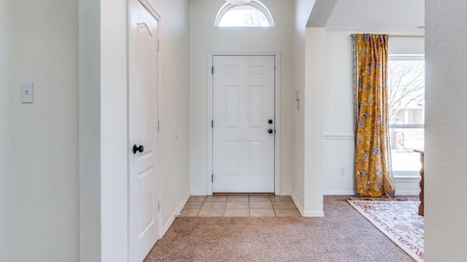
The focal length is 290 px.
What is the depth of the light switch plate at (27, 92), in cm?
163.3
